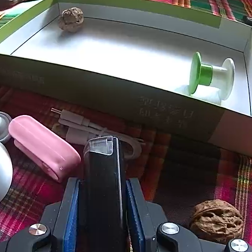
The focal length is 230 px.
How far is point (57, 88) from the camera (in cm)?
16.7
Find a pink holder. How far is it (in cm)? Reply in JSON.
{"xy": [42, 147], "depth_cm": 12.5}
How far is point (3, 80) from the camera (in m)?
0.188
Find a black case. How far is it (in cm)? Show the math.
Position in the image: (105, 202)
Endpoints: (85, 205), (126, 202)
Apparent size = √((126 - 85)² + (205 - 202)²) = 41 px
Physical size ≈ 1.9 cm
Depth = focal length · physical size / apparent size = 230 · 1.9 / 41 = 10.7 cm
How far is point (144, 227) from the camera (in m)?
0.077
